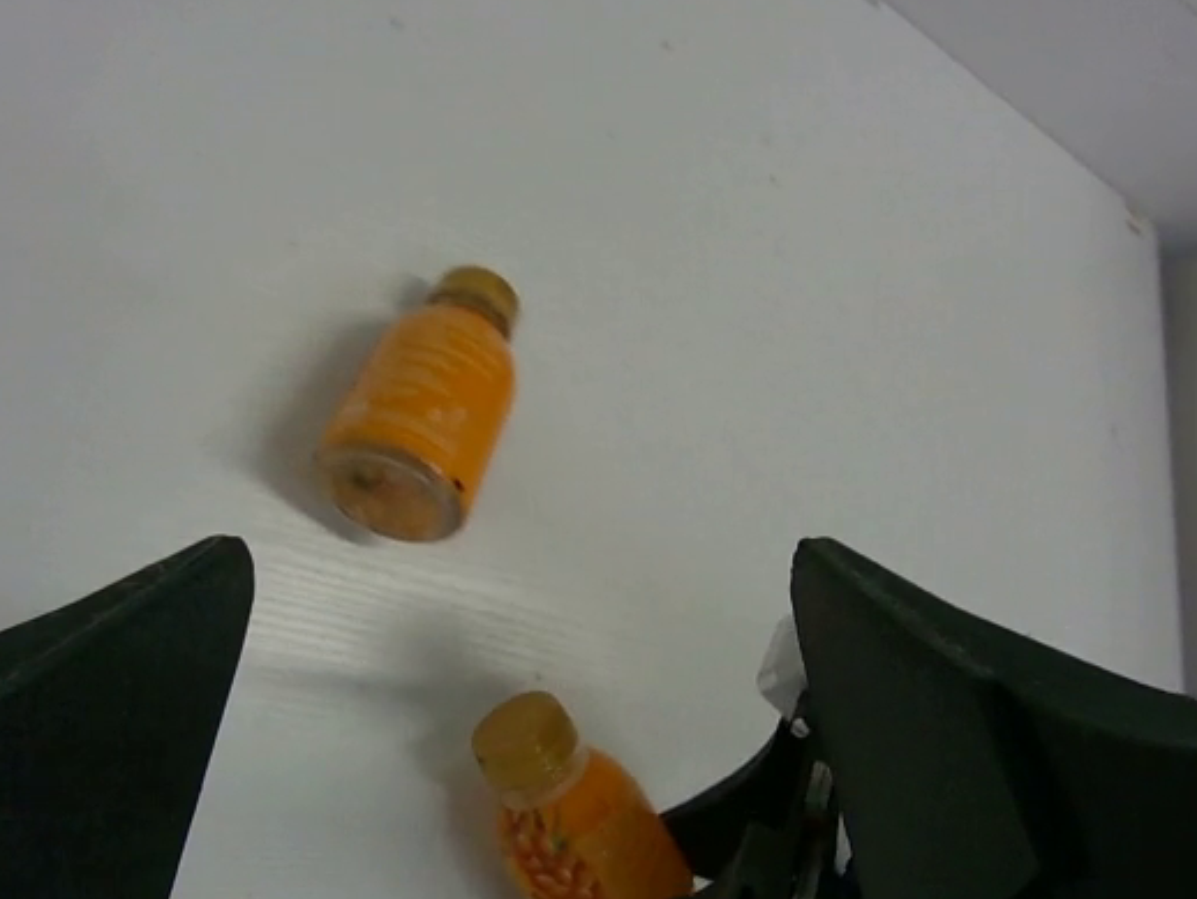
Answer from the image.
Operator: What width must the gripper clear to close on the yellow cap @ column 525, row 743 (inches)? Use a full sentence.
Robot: The real-world width of the yellow cap @ column 525, row 743 is close to 1.5 inches.
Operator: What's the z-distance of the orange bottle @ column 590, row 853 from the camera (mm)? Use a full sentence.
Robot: The camera sees the orange bottle @ column 590, row 853 at a depth of 325 millimetres.
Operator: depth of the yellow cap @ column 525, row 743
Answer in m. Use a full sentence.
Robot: The yellow cap @ column 525, row 743 appears at a camera distance of 0.344 metres.
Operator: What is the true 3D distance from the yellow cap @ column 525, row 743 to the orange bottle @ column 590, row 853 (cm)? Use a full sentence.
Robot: The yellow cap @ column 525, row 743 and the orange bottle @ column 590, row 853 sit about 4.6 centimetres from each other.
